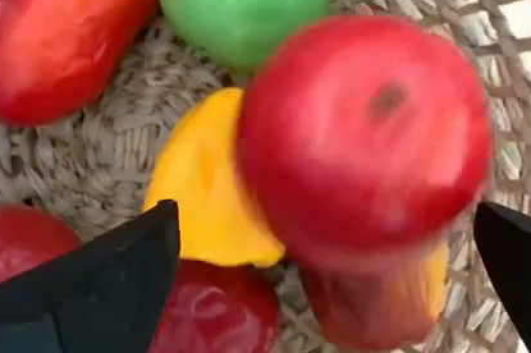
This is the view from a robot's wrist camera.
Camera view: the red apple located at (216, 333) left or right of the gripper?
a) left
b) right
a
Is the gripper pointing at the red fruit located at (365, 145) tightly enough, meaning within 40 mm?
a) Yes
b) No
a
Fingertips to the red-to-orange elongated fruit located at (65, 9): how far?
a) 1281 mm
b) 631 mm
c) 311 mm
d) 153 mm
d
